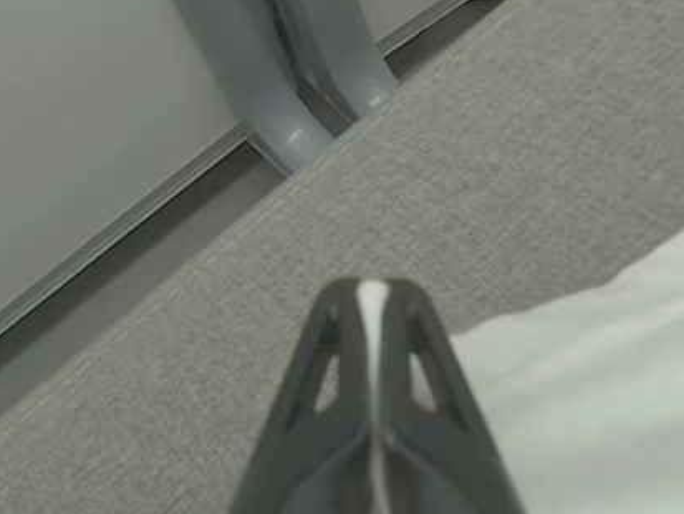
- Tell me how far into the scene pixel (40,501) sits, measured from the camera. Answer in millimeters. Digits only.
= 188
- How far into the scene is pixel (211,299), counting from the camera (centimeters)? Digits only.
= 20.7
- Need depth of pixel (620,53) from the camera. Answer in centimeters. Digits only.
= 21.6
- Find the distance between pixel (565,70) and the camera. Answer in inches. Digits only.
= 8.5
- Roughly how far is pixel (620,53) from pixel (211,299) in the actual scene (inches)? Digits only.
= 5.0
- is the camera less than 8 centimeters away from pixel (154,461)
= no
